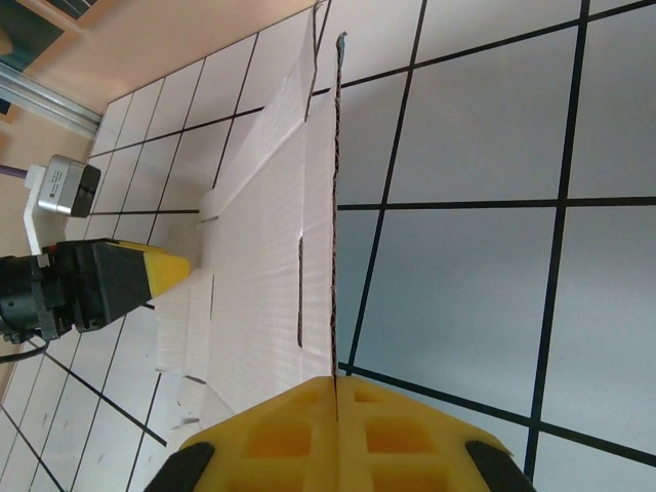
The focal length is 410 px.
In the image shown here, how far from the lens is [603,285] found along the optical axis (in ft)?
0.553

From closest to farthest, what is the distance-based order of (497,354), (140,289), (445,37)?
1. (497,354)
2. (445,37)
3. (140,289)

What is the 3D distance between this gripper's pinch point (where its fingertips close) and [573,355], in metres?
0.127

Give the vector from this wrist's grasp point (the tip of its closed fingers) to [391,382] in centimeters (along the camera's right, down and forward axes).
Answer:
(3.2, 3.7, 12.4)

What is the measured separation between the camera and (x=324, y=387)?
0.273 ft

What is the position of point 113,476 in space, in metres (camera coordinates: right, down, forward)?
(-0.192, 0.203, 0.360)

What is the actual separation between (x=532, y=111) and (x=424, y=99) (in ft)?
0.226

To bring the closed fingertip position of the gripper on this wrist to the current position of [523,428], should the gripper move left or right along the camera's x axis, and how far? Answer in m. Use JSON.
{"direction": "right", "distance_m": 0.082}

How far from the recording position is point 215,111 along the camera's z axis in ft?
1.407

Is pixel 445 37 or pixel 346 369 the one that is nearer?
pixel 346 369

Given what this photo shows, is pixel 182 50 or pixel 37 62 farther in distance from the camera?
pixel 37 62

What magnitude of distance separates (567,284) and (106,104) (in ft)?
2.470

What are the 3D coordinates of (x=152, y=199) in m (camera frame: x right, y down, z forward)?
(-0.204, -0.059, 0.468)

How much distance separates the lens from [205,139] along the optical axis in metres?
0.427

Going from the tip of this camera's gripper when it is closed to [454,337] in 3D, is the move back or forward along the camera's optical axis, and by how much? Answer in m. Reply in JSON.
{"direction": "forward", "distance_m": 0.109}

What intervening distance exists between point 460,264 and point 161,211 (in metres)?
0.347

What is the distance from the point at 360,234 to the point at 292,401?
18.8 centimetres

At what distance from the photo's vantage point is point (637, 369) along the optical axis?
0.506 ft

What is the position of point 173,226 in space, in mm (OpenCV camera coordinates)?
(-159, -25, 418)

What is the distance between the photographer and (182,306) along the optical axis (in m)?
0.357

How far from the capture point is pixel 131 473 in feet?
1.125

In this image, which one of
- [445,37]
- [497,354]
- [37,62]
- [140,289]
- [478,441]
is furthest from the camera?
[37,62]

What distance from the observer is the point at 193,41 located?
46.3 centimetres

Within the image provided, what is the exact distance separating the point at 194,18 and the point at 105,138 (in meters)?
0.313

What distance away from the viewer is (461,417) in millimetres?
189

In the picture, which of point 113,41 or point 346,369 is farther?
point 113,41

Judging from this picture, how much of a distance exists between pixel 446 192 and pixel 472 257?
4.3cm
